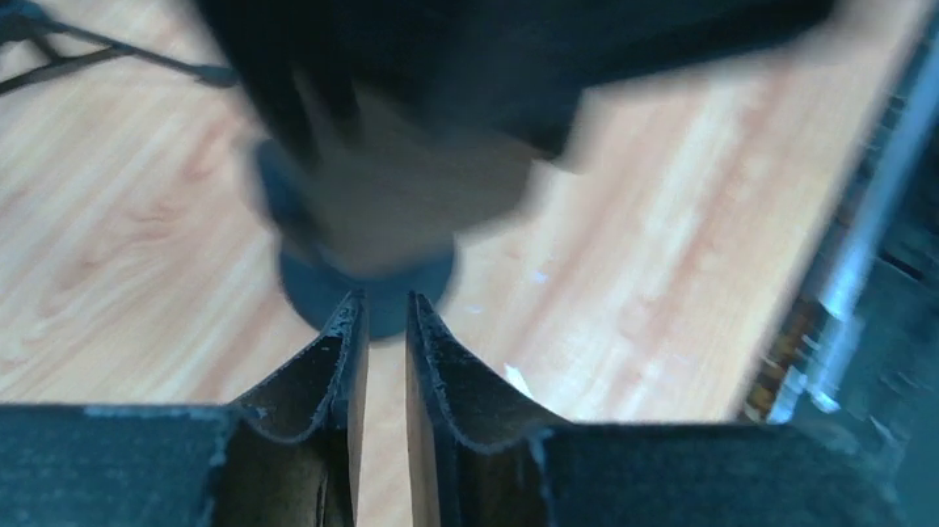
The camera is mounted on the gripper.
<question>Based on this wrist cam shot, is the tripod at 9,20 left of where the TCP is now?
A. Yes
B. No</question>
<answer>A. Yes</answer>
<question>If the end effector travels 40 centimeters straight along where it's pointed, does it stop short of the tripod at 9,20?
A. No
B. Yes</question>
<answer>A. No</answer>
